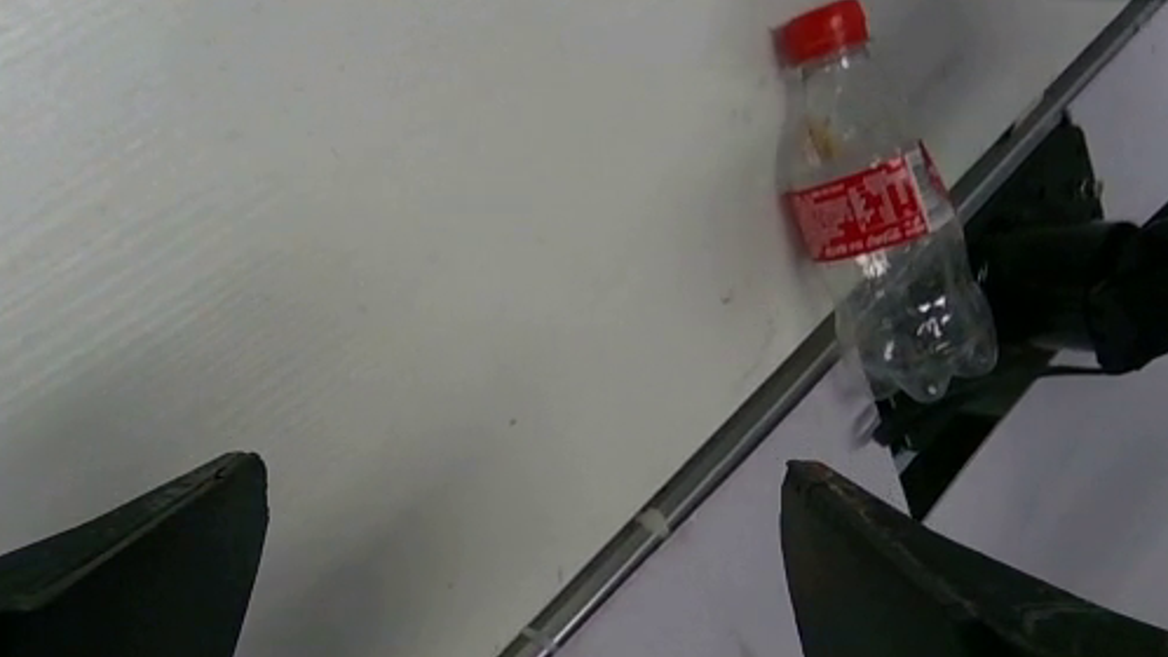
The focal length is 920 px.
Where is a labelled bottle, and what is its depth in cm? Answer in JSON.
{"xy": [864, 193], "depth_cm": 35.0}
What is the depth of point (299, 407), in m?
0.281
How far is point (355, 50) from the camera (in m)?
0.275
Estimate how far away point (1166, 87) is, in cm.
55.2
